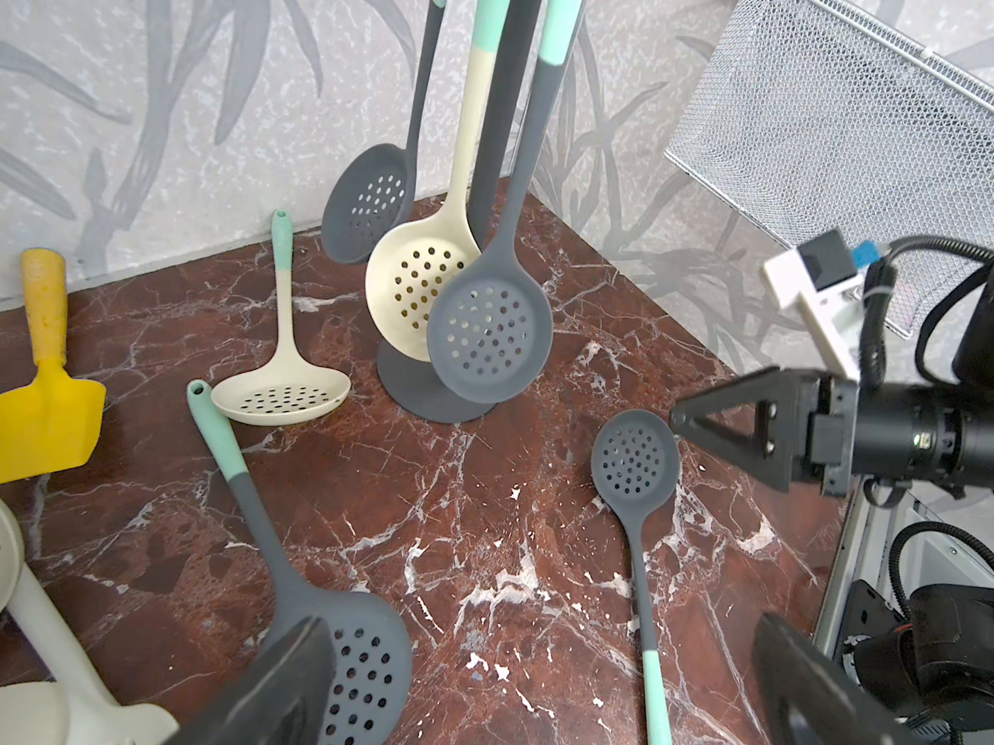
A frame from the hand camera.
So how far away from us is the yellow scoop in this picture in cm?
31.6 centimetres
